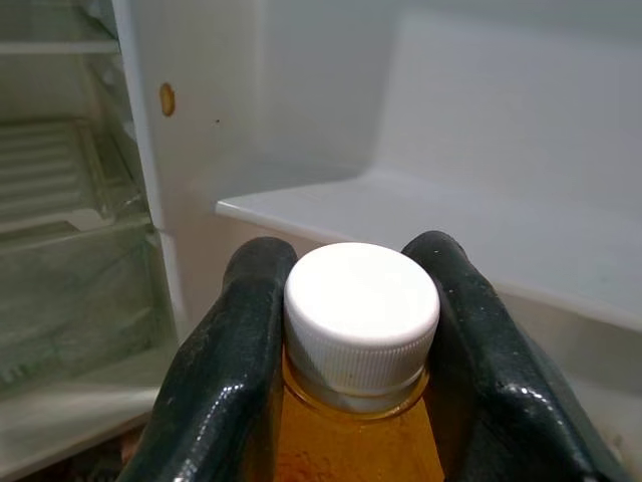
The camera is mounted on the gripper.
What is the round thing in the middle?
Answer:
A white bottle cap
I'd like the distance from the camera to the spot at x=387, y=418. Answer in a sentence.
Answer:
From the viewpoint of this photo, the spot at x=387, y=418 is 72 millimeters away.
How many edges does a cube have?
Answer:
A cube has twelve edges.
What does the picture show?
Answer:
A black gripper holds an amber bottle with a white cap in front of an open refrigerator.
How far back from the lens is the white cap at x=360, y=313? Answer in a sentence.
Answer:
The distance between the lens and the white cap at x=360, y=313 is 67 millimeters.
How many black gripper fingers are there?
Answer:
There are two black gripper fingers.
